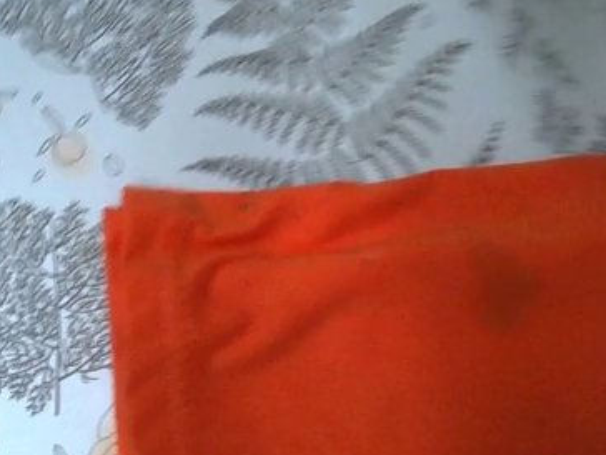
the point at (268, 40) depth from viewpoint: 21 centimeters
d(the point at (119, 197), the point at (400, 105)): 9 centimeters
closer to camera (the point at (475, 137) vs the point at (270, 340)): The point at (270, 340)
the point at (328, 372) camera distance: 18 centimeters
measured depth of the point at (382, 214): 20 centimeters
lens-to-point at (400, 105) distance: 21 centimeters
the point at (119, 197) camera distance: 19 centimeters
